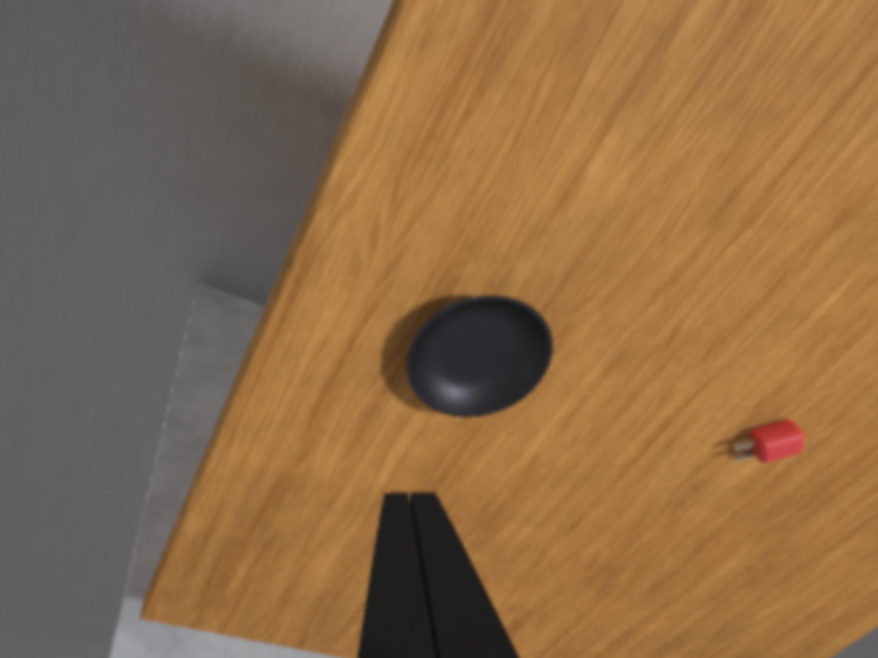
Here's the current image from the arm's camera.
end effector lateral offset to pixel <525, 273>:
Right: 102 mm.
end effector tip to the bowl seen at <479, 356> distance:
318 mm.
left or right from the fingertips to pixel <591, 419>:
Right.
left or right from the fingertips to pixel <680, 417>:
Right.
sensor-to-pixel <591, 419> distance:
528 mm.
